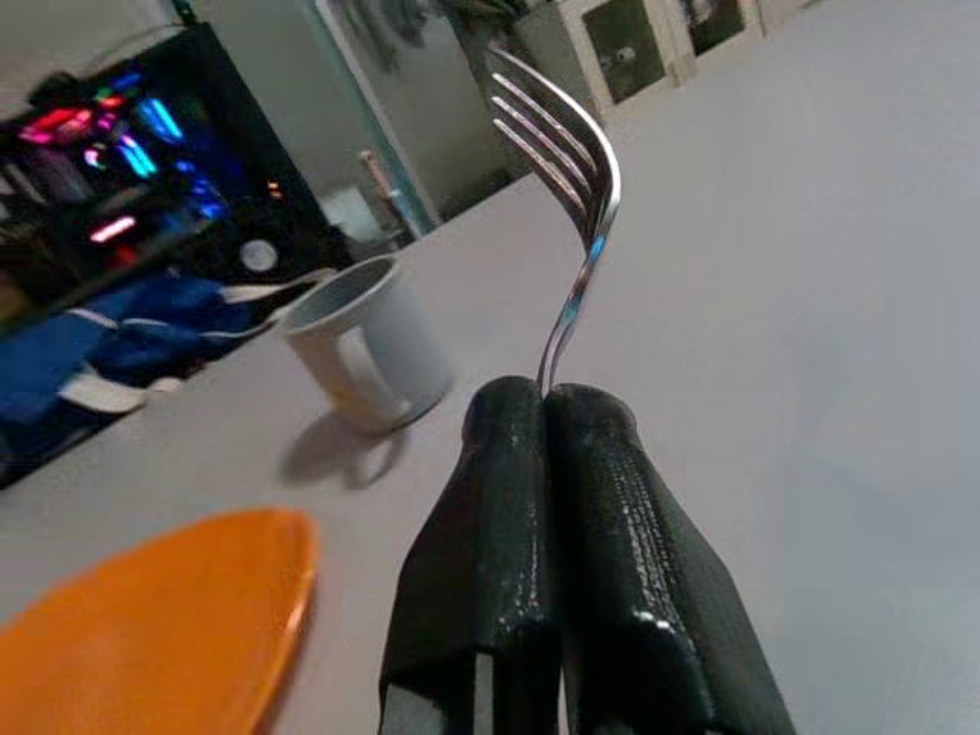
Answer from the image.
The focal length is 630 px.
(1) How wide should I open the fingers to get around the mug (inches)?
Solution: Probably around 2.8 inches.
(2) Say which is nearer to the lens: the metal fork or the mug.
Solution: It looks like the metal fork is nearer.
